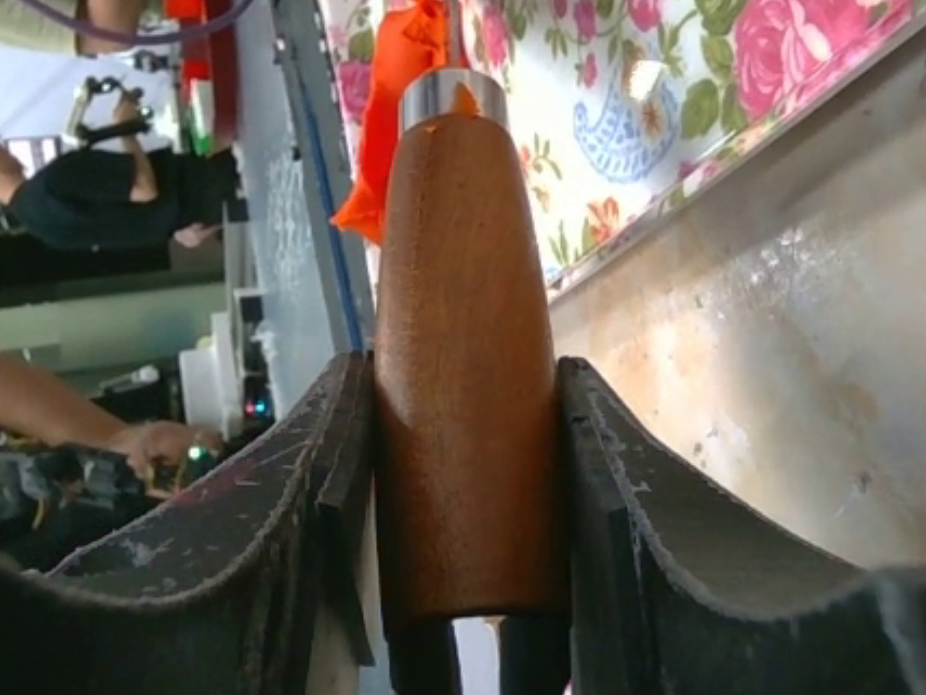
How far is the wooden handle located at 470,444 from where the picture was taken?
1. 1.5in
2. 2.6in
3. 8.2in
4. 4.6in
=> 4.
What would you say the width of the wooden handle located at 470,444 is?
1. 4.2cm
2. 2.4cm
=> 2.
